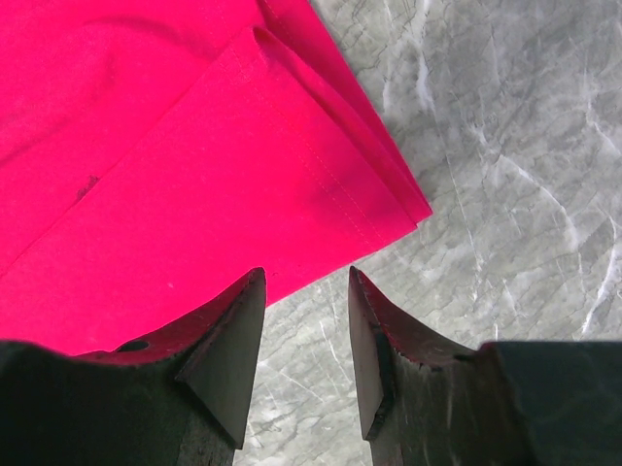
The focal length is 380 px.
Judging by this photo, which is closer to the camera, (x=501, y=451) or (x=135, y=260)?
(x=501, y=451)

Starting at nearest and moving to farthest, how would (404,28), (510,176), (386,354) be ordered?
(386,354)
(404,28)
(510,176)

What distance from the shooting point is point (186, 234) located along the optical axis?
0.640ft

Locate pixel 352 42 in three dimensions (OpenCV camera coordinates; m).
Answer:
(0.014, -0.078, 0.157)

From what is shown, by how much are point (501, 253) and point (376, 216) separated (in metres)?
0.068

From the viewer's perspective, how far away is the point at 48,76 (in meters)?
0.162

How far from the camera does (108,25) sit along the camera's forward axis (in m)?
0.153

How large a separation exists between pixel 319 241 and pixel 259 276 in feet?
0.201

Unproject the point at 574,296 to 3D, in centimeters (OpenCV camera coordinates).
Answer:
(13.5, 3.5, 20.0)

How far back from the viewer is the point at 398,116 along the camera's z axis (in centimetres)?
16.8

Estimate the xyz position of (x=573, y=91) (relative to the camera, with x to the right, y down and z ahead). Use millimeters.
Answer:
(108, -59, 160)

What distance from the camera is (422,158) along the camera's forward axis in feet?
0.574

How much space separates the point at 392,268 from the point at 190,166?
0.112m

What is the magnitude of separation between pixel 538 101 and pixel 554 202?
49 millimetres

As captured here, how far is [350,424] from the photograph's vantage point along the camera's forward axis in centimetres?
24.7

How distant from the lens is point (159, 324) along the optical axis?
0.220m

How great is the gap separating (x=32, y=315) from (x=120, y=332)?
0.051 meters

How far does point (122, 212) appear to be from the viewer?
191 millimetres

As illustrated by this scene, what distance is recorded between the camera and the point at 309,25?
0.505 feet

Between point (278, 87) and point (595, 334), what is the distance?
21.3 cm

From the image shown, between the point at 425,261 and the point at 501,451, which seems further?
the point at 425,261

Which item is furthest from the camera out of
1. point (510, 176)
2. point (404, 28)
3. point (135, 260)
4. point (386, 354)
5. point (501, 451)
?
point (135, 260)

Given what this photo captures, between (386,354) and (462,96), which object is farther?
(462,96)
